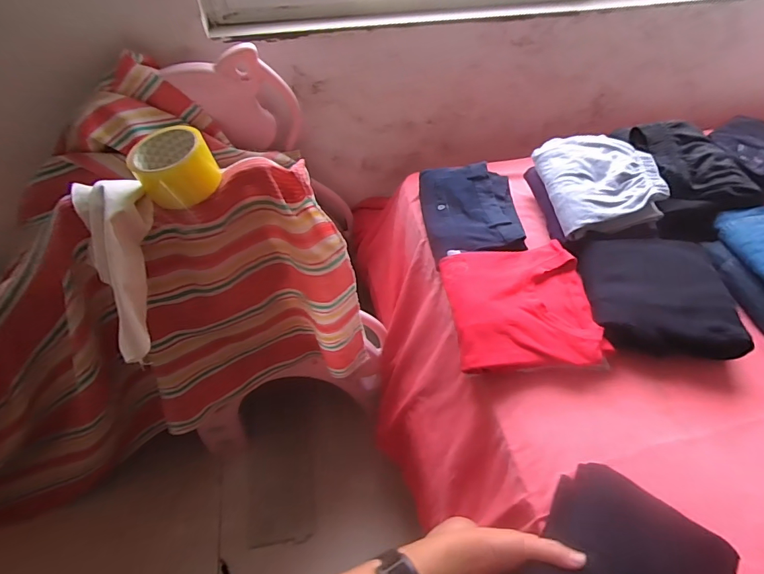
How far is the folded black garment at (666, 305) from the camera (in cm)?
69.9
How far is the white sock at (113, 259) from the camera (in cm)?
52.9
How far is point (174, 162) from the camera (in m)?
0.501
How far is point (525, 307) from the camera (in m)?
0.662
